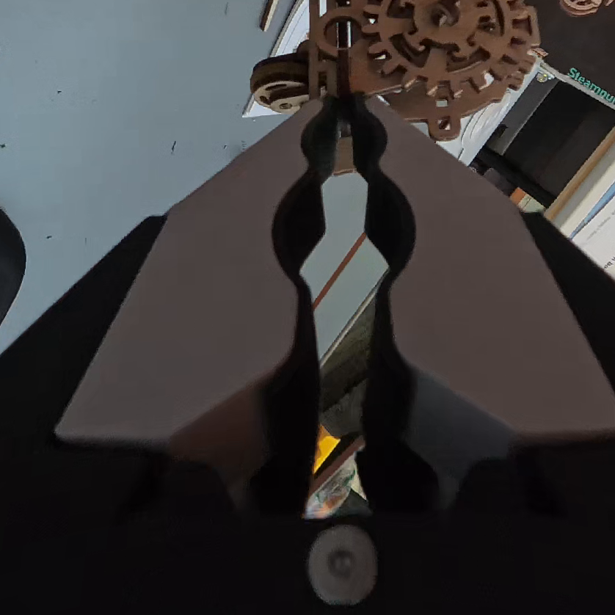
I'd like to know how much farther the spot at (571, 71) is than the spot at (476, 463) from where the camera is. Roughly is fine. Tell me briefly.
27 cm farther.
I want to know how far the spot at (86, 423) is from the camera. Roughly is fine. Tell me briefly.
Maybe 7 cm.
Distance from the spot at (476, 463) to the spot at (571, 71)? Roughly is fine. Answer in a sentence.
I get 34 cm.
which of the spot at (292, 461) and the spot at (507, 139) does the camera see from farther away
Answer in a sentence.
The farther one is the spot at (507, 139).
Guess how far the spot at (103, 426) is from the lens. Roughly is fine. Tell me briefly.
7 cm from the camera.
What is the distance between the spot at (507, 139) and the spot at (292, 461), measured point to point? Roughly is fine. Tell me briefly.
Looks like 124 cm.
